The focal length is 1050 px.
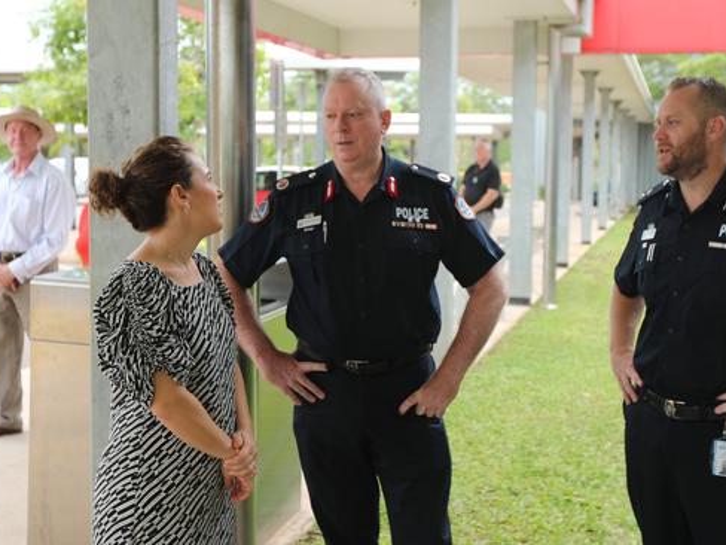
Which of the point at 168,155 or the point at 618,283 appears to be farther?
the point at 618,283

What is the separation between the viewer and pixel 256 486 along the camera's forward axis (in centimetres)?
452

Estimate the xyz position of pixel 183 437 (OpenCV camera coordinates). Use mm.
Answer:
(-435, 399, 2557)

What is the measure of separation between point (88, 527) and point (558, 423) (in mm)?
3721

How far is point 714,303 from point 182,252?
4.86 ft

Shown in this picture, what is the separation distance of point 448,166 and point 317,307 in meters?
4.91

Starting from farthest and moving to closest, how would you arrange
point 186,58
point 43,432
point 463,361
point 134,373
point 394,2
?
point 186,58
point 394,2
point 43,432
point 463,361
point 134,373

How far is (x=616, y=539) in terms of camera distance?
16.0 feet

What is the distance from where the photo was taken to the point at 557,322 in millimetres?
11792

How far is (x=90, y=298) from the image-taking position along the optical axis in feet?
13.3

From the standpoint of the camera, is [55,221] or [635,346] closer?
[635,346]

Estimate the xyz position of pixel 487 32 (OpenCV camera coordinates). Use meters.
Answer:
(1.73, -3.35, 14.58)

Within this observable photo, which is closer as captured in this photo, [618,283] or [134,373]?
[134,373]

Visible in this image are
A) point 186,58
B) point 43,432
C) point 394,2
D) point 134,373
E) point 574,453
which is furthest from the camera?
point 186,58

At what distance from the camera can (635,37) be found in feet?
42.7

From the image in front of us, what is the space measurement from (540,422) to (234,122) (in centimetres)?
433

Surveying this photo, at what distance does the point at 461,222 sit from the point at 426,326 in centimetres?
35

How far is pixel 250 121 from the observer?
353 cm

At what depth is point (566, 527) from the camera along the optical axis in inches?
198

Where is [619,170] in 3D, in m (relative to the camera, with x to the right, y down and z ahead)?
(9.72, -3.86, 39.48)

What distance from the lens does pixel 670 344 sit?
3029 mm

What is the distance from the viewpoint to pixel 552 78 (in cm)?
1256

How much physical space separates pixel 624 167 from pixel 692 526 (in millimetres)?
41359
